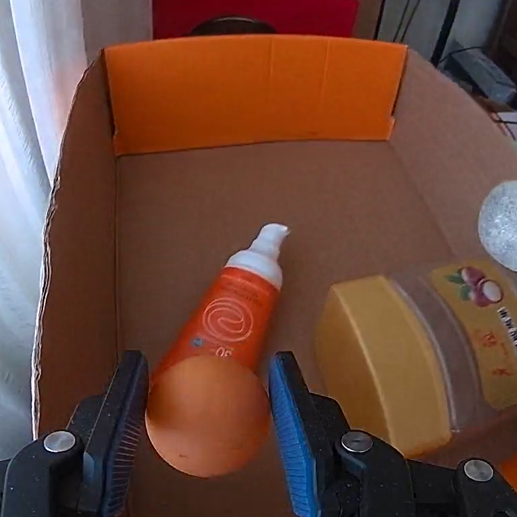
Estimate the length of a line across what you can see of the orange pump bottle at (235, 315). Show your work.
True size ≈ 3.7 cm
Opposite edges: (205, 295), (265, 335)
Apparent size = √((265 - 205)² + (335 - 295)²) = 72 px
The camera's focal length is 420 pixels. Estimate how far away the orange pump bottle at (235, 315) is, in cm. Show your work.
Depth = focal length × true size / apparent size = 420 × 3.7 / 72 = 21.6 cm
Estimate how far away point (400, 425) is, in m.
0.137
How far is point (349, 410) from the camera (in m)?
0.175
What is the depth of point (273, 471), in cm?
18.2
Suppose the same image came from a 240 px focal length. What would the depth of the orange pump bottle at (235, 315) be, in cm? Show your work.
Depth = focal length × true size / apparent size = 240 × 3.7 / 72 = 12.3 cm
